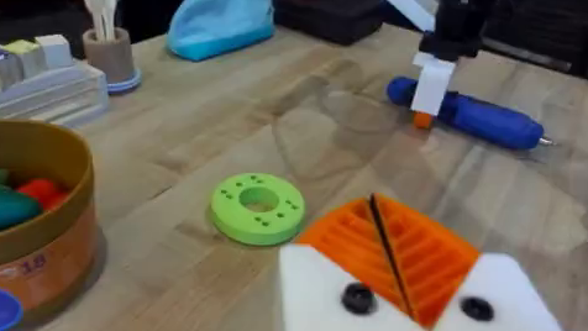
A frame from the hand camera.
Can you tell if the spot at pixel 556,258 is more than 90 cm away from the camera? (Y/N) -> N
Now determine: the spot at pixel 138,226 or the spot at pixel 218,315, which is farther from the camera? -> the spot at pixel 138,226
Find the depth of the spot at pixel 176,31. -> 68.6 cm
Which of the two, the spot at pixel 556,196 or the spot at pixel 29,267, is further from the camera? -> the spot at pixel 556,196
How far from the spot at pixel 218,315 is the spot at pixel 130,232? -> 11.7 cm
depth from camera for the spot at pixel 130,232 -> 38.5 cm
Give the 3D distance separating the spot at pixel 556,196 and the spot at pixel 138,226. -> 45.4 cm
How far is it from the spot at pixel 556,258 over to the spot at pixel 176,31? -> 57.2 cm
